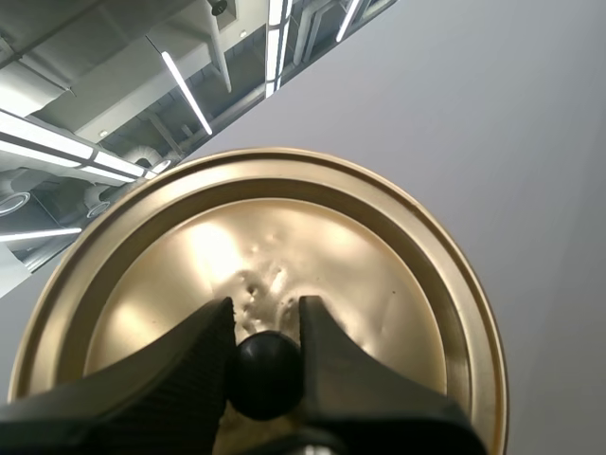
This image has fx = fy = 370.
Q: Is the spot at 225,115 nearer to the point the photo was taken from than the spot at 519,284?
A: No.
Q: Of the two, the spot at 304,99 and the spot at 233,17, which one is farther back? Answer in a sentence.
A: The spot at 233,17 is the farther one.
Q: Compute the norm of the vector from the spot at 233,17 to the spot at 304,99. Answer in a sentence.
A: My estimate is 330.2 cm.
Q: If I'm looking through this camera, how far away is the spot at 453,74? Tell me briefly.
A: Close to 48.5 cm.
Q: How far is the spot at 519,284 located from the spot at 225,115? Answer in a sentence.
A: I'd say 399.3 cm.
